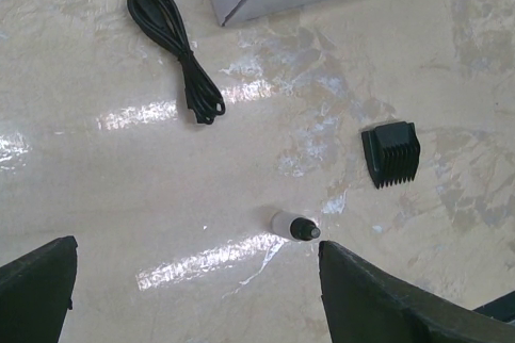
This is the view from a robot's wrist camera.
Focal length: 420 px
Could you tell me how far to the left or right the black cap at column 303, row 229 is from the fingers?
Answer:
It comes to 0.069 m to the right.
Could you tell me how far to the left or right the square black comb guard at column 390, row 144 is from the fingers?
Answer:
It comes to 0.155 m to the right.
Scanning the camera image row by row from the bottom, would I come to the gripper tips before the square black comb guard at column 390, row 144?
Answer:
Yes.
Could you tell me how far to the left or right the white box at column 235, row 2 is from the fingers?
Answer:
It comes to 0.020 m to the right.
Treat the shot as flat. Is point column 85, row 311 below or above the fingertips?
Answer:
Point column 85, row 311 appears below the fingertips in the shot.
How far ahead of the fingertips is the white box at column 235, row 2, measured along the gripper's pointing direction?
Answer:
0.196 m forward.
